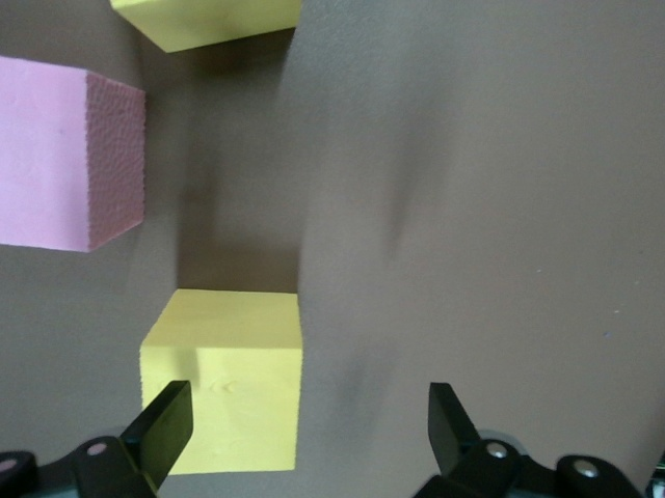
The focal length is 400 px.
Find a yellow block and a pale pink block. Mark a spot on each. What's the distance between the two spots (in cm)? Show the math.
Yellow block: pixel (234, 342), depth ≈ 15.9 cm
Pale pink block: pixel (73, 123), depth ≈ 12.9 cm
Gap in the image plane ≈ 8.9 cm
Depth gap = 15.9 − 12.9 = 3.0 cm
Straight-line distance = √(gap in the image plane² + depth gap²) = √(8.9² + 3.0²) = 9.4 cm
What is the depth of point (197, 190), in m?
0.195
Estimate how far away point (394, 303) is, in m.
0.226
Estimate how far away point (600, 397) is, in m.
0.265
